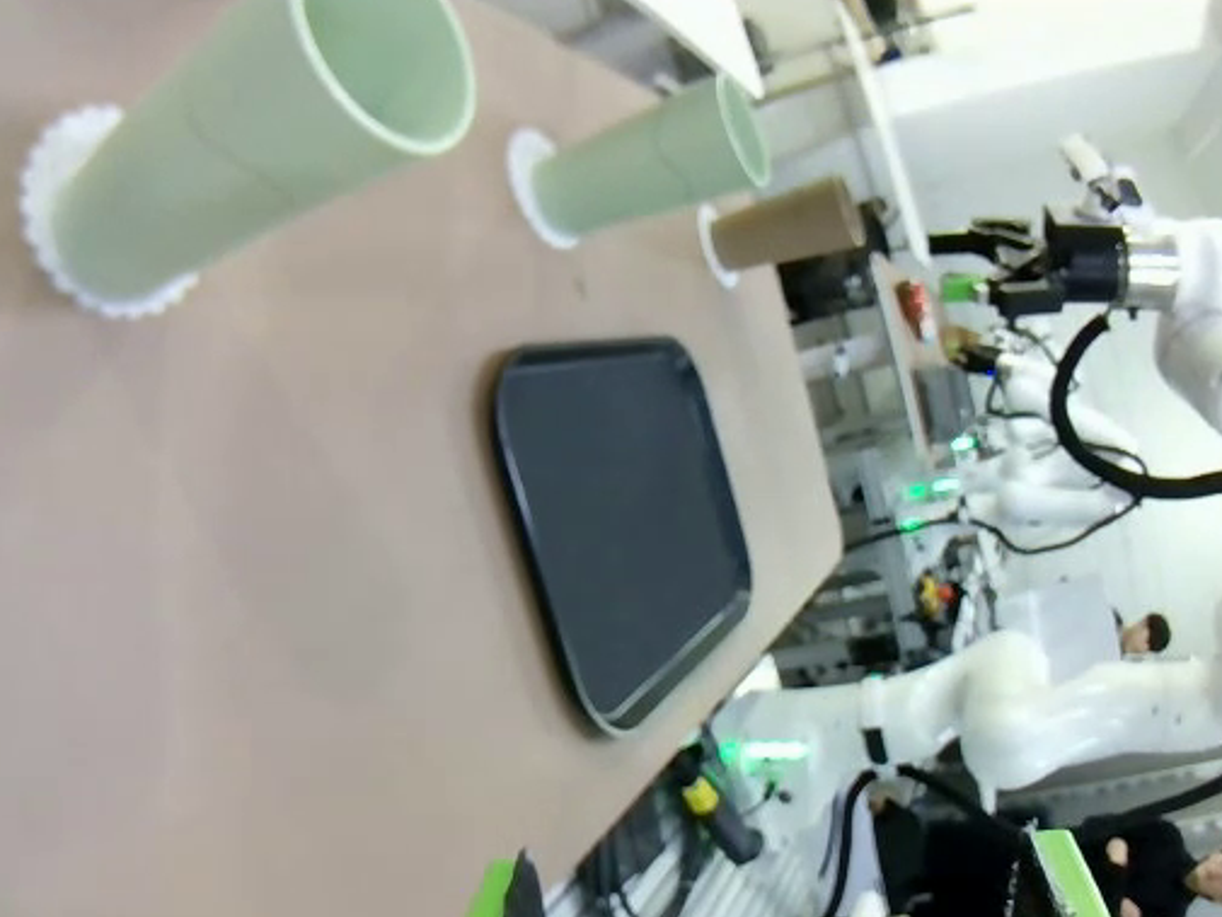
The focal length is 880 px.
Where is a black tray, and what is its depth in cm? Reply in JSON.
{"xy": [606, 436], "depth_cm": 63.9}
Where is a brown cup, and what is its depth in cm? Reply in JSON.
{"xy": [816, 218], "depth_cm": 88.0}
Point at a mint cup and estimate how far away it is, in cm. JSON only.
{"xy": [325, 107], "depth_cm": 20.6}
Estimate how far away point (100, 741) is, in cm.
25.5
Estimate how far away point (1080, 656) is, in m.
2.42
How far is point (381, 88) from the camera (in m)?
0.27
